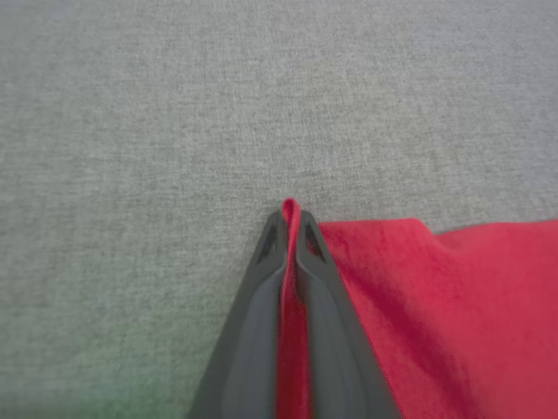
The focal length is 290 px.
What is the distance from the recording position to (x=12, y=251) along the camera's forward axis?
0.088 meters

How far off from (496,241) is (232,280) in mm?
89

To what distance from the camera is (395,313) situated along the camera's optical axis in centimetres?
8.4

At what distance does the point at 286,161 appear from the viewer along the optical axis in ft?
0.322

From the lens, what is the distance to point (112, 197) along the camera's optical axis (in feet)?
0.307

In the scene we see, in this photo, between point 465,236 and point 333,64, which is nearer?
point 465,236

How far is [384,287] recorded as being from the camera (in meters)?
0.085

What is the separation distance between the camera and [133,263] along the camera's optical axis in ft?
0.288

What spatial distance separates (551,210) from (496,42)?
0.083 m

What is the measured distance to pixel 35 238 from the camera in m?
0.089

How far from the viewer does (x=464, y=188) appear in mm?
96

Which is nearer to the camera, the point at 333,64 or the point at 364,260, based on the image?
the point at 364,260

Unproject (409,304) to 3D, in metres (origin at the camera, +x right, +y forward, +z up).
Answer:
(0.039, 0.083, -0.029)

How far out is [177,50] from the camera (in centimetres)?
11.4

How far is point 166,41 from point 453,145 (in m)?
0.121

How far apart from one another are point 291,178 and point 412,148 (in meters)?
0.047

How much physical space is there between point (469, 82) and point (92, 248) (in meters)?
0.154

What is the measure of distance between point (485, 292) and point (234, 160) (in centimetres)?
9.2

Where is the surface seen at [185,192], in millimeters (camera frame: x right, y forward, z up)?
(-30, 94, 6)

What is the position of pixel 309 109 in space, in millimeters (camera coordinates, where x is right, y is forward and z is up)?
(11, 105, 38)
